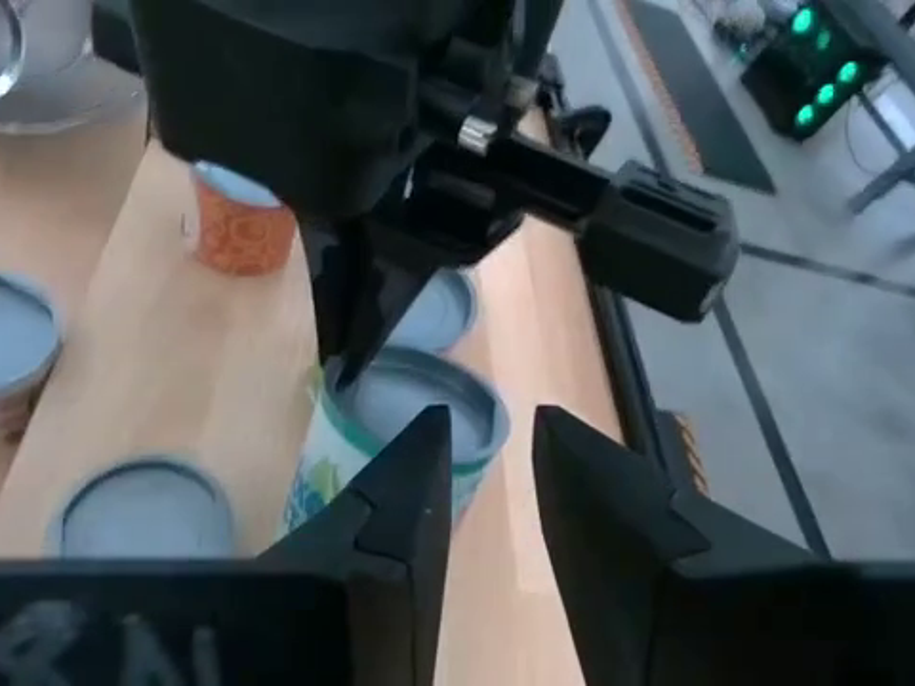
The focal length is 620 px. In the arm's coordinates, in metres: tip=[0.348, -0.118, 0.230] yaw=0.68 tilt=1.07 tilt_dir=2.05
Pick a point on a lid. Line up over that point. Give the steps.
Lid: pixel (145, 511)
Going straight down, the gripper lands: below the picture
Offset right in the picture ≈ -0.068 m
Offset up in the picture ≈ 0.046 m
Picture right, in the arm's axes = (cos(yaw), sin(yaw)) = (cos(0.68), sin(0.68)) = (0.778, 0.629)
Picture up, in the arm's axes = (-sin(yaw), cos(yaw)) = (-0.629, 0.778)
Move = offset right × picture right + offset up × picture up = -0.068 × (0.778, 0.629) + 0.046 × (-0.629, 0.778) = (-0.082, -0.007) m
New position = tip + move = (0.348, -0.118) + (-0.082, -0.007) = (0.266, -0.125) m
Length of the move = √((-0.082)² + (-0.007)²) = 0.082 m
Lined up before the move (within 0.02 m)? 0.082 ≥ 0.02, so no
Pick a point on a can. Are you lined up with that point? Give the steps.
Can: pixel (239, 235)
Going straight down, the gripper lands: below the picture
Offset right in the picture ≈ -0.063 m
Offset up in the picture ≈ 0.196 m
Picture right, in the arm's axes = (cos(yaw), sin(yaw)) = (cos(0.68), sin(0.68)) = (0.778, 0.629)
Picture up, in the arm's axes = (-sin(yaw), cos(yaw)) = (-0.629, 0.778)
Move = offset right × picture right + offset up × picture up = -0.063 × (0.778, 0.629) + 0.196 × (-0.629, 0.778) = (-0.172, 0.113) m
New position = tip + move = (0.348, -0.118) + (-0.172, 0.113) = (0.176, -0.005) m
Length of the move = √((-0.172)² + 0.113²) = 0.206 m
Lined up (within 0.02 m)? 0.206 ≥ 0.02, so no
